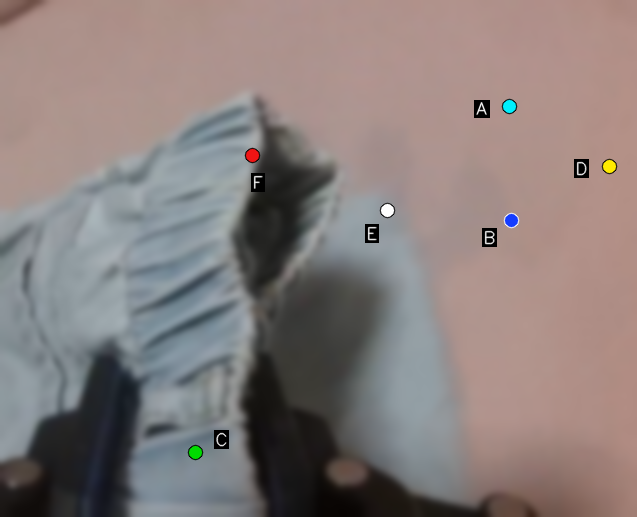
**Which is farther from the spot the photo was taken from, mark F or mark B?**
mark B

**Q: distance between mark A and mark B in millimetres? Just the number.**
88

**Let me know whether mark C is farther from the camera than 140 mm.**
no

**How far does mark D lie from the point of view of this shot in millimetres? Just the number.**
275

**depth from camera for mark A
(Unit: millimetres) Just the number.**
313

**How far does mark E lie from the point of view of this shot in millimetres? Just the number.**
284

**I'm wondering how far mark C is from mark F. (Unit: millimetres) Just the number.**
69

